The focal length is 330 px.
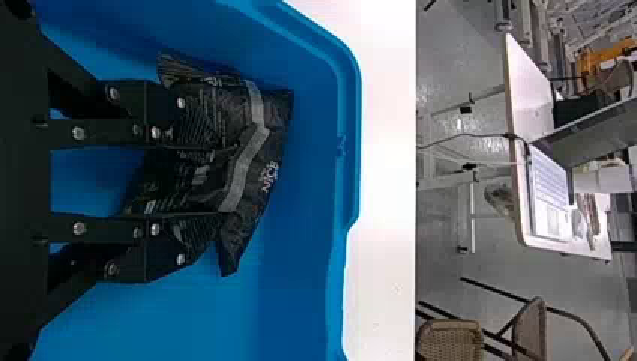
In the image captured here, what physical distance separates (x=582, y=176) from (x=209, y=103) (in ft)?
4.500

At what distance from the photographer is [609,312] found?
4842 millimetres

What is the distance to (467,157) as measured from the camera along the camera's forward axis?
2.247 m

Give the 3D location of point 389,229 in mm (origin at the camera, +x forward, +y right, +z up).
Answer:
(356, 72, -55)

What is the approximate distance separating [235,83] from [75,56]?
0.285 feet

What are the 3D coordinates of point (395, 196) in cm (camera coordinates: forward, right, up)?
(37.0, 8.2, -2.0)

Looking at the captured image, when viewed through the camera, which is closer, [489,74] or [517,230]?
[517,230]

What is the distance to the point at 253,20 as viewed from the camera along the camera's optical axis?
0.600 ft

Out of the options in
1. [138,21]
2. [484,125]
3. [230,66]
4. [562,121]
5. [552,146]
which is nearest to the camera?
[138,21]

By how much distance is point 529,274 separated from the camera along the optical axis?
2.802 m

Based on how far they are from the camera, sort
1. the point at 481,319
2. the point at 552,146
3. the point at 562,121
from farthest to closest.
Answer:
the point at 481,319 > the point at 562,121 > the point at 552,146

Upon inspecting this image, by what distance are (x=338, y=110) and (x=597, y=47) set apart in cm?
662.9

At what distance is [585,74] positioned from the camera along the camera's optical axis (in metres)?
5.028

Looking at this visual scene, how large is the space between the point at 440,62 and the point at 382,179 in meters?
2.086

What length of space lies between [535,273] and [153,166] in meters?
3.481

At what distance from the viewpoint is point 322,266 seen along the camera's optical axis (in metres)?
0.204

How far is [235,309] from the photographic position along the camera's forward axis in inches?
9.01

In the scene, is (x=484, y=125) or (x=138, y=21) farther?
(x=484, y=125)

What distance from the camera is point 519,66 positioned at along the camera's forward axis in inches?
37.24

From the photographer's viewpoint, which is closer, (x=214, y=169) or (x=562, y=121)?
(x=214, y=169)

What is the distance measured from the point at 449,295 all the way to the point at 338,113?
192.9 centimetres

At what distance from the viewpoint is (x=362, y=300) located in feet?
1.035

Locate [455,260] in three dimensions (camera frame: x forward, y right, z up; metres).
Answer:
(1.957, 0.796, -0.493)
